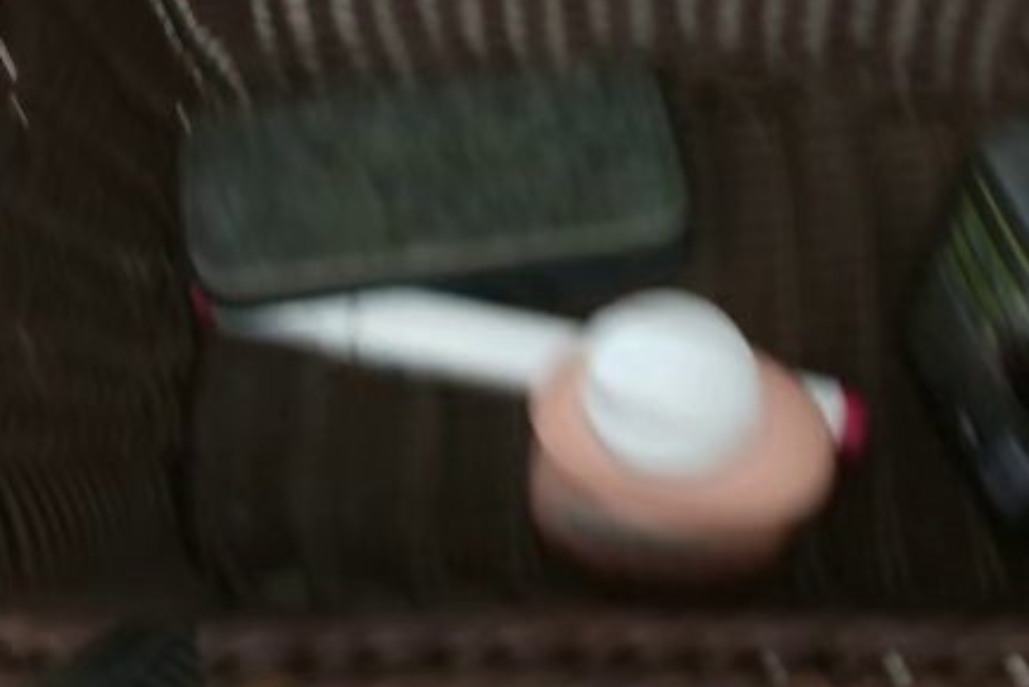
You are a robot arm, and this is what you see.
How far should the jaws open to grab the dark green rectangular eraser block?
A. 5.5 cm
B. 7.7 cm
A. 5.5 cm
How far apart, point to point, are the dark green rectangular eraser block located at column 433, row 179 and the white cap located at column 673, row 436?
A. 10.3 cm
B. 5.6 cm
A. 10.3 cm
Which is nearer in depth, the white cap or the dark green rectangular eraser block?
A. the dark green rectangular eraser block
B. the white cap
B. the white cap
